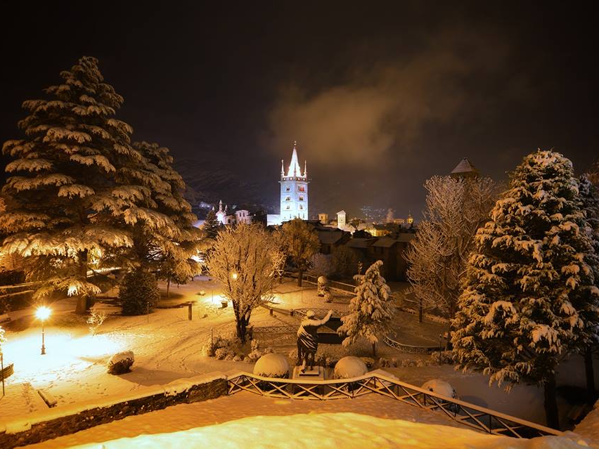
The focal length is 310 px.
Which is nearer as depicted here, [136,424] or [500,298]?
[136,424]

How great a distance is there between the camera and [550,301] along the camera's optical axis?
31.7 feet

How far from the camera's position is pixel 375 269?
18313 millimetres

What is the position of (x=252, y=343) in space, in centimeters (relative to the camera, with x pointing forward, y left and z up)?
(1706, 258, -659)

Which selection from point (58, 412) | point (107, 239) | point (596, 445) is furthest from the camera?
point (107, 239)

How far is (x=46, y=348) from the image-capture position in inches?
601

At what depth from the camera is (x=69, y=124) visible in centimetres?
1788

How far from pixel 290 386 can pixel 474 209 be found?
14844mm

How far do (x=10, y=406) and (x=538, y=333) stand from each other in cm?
1610

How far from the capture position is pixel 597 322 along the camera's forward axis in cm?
979

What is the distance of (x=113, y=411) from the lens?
8.22 meters

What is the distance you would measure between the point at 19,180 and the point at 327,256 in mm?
32467

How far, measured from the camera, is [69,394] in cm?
1081

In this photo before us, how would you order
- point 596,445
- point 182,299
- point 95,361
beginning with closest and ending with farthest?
point 596,445
point 95,361
point 182,299

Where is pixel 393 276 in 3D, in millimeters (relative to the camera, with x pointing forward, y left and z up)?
(44638, -13742, -7616)

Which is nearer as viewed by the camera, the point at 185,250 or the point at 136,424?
the point at 136,424

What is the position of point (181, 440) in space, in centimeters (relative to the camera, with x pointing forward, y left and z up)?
(520, 197, -362)

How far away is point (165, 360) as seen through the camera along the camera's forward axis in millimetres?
14960

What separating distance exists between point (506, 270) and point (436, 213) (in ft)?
30.4

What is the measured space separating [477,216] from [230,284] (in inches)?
602

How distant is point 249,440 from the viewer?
538 centimetres

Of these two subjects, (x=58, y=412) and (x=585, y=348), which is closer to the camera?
(x=58, y=412)

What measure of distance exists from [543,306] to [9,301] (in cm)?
2997
